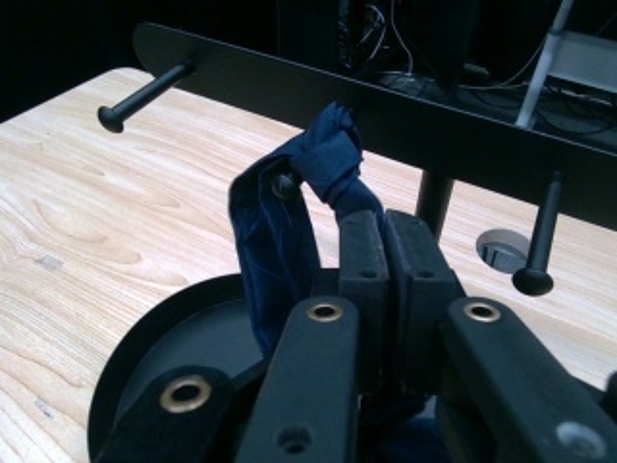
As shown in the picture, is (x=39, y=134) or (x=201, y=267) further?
(x=39, y=134)

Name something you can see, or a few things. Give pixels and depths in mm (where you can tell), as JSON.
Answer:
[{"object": "black rack", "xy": [475, 153], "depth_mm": 123}, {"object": "dark blue cloth", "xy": [274, 240]}]

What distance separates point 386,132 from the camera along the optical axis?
134mm

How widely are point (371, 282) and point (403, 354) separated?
0.053 ft

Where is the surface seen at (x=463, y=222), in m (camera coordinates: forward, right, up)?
(0.352, 0.135, 0.007)

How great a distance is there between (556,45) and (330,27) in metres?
0.735

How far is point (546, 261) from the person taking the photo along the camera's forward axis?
9.4 cm

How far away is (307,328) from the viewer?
6.9cm

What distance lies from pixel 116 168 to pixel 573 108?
5.899ft

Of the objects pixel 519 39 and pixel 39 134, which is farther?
pixel 519 39

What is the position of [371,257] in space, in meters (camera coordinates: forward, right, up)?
(0.086, 0.013, -0.005)

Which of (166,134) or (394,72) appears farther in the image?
(394,72)

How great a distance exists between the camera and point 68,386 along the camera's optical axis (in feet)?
0.905

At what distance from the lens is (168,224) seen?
373mm

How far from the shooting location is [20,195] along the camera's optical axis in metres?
0.412

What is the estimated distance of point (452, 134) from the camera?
122mm

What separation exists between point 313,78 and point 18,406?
27.3 cm

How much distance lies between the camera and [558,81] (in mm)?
1648
